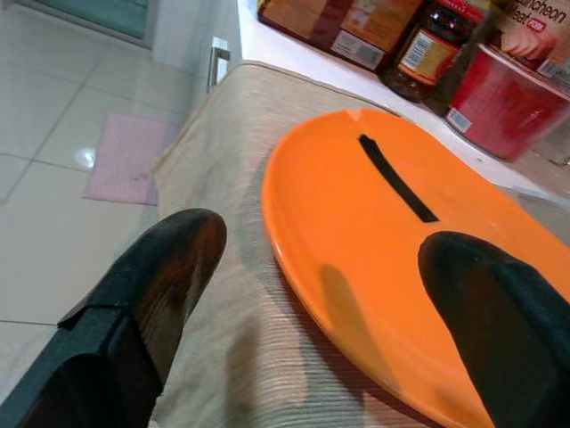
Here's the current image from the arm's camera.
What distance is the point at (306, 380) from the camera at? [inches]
4.8
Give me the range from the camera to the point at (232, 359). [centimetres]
13.9
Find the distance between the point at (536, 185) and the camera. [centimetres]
41.2
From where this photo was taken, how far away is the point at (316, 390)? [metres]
0.122
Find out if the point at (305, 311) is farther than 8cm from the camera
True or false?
true
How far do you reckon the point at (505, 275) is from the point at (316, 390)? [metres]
0.076
